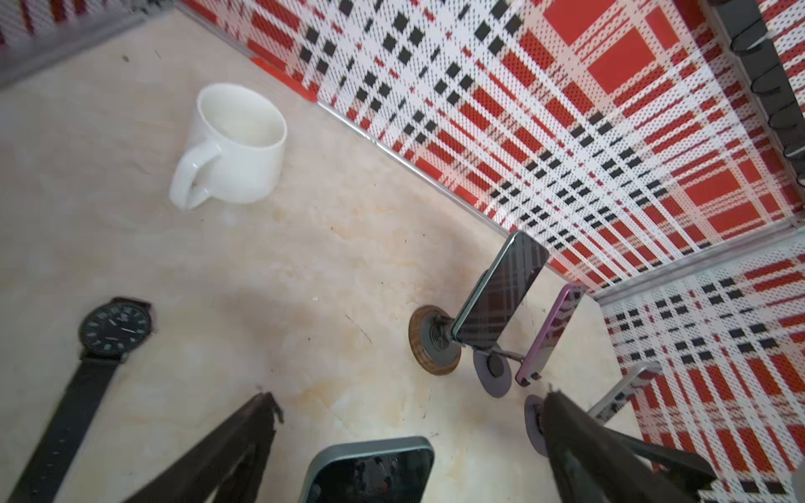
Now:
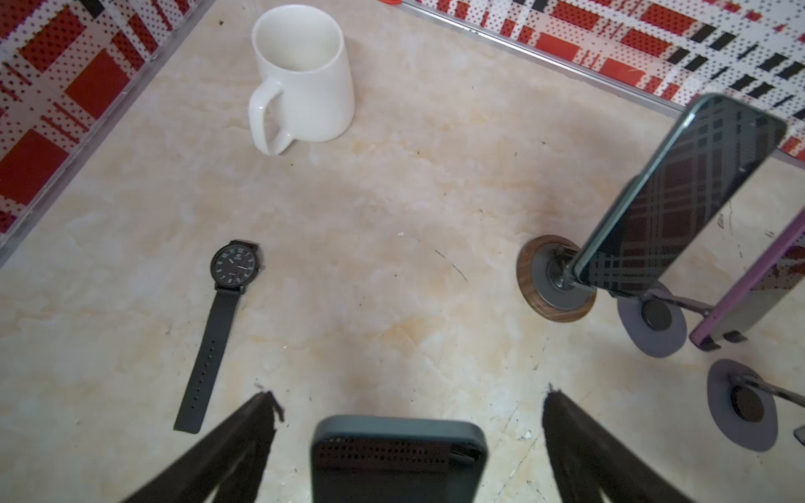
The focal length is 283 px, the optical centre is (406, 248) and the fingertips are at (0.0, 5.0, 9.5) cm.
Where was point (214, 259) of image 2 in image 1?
[86, 319]
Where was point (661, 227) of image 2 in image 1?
[487, 302]
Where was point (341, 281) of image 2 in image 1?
[252, 345]
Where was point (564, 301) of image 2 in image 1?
[442, 357]
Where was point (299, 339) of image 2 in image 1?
[196, 414]
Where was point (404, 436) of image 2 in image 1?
[384, 452]
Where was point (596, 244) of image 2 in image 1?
[467, 312]
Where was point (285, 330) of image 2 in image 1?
[178, 405]
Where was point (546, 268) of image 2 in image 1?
[429, 331]
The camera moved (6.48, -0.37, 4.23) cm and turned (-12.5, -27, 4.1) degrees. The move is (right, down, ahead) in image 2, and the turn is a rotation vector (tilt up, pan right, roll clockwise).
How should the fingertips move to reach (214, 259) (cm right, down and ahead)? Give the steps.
In image 1: (86, 319)
Lens distortion: small
Corrected for the turn = (86, 319) rotated by (12.5, 27, -4.1) degrees = (301, 256)
Parallax in x = 301 - 214 = 87 px
Pixels from centre = 301 - 406 = -105 px
Depth = (focal length · move right - pixels from centre · move ahead) / parallax = (283 · 6.48 - (-105) · 4.23) / 87 = (1833.84 - (-444.15)) / 87 = 2277.99 / 87 = 26.2 cm
Right of the camera = (x - centre x) · depth / focal length = (214 - 406) · 26.2 / 283 = -17.8 cm
Down from the camera = (y - centre y) · depth / focal length = (259 - 248) · 26.2 / 283 = 1.0 cm
Offset = (right, down, depth) - fingertips = (-17.8, 1.0, 26.2) - (0.0, 5.0, 9.5) = (-17.8, -4.0, 16.7) cm
Between the fingers? no
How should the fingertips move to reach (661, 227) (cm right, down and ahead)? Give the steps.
In image 1: (487, 302)
Lens distortion: small
Corrected for the turn = (487, 302) rotated by (12.5, 27, -4.1) degrees = (669, 232)
Parallax in x = 669 - 661 = 8 px, too small to triangulate
Depth ≈ 22.0 cm
Right of the camera ≈ 19.9 cm
Down from the camera ≈ -1.5 cm
Offset = (right, down, depth) - fingertips = (19.9, -1.5, 22.0) - (0.0, 5.0, 9.5) = (19.9, -6.5, 12.5) cm
Between the fingers? no
